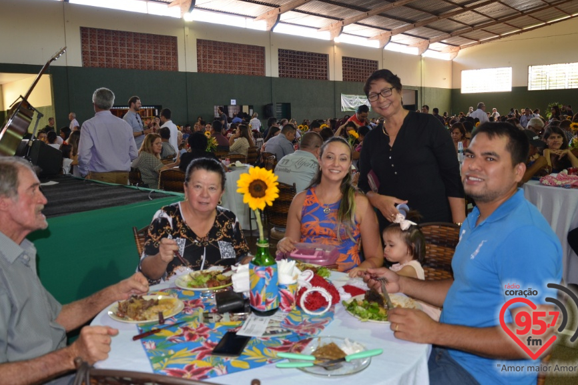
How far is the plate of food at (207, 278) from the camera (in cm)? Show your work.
Edges: (174, 281), (231, 278)
Physical size across the view ≈ 22.3 cm
Size in pixels = √((231 - 174)² + (281 - 278)²) = 57 px
Focal length ≈ 470 px
Depth = focal length · physical size / size in pixels = 470 · 22.3 / 57 = 183.9 cm
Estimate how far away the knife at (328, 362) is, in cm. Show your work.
Edges: (277, 355), (382, 352)
Physical size across the view ≈ 27.2 cm
Size in pixels = √((382 - 277)² + (355 - 352)²) = 105 px
Depth = focal length · physical size / size in pixels = 470 · 27.2 / 105 = 121.8 cm
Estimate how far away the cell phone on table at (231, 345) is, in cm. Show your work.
Edges: (212, 354), (250, 337)
Physical size across the view ≈ 11.8 cm
Size in pixels = √((250 - 212)² + (354 - 337)²) = 42 px
Depth = focal length · physical size / size in pixels = 470 · 11.8 / 42 = 132.0 cm
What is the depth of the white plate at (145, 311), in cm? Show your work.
Edges: (107, 313), (183, 303)
Physical size across the view ≈ 25.9 cm
Size in pixels = √((183 - 107)² + (313 - 303)²) = 77 px
Depth = focal length · physical size / size in pixels = 470 · 25.9 / 77 = 158.1 cm
